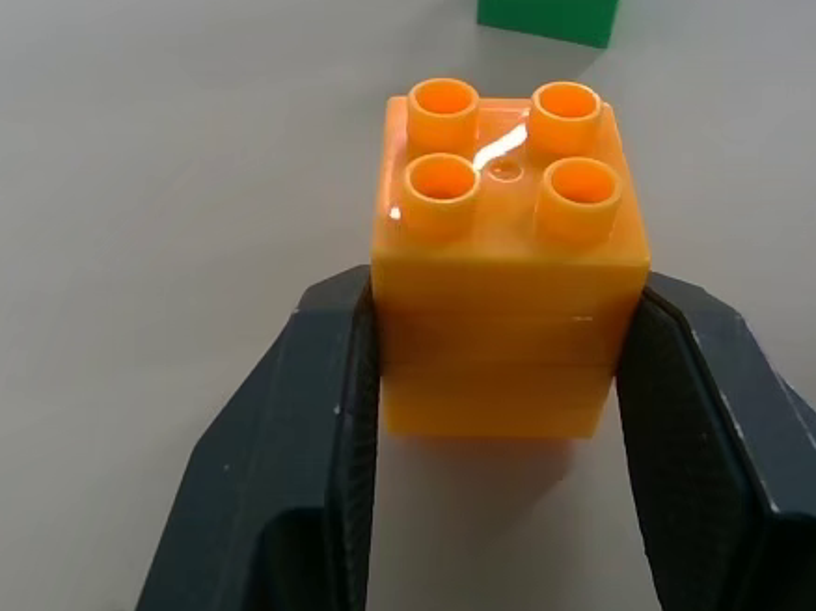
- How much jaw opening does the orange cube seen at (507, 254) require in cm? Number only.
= 3.1
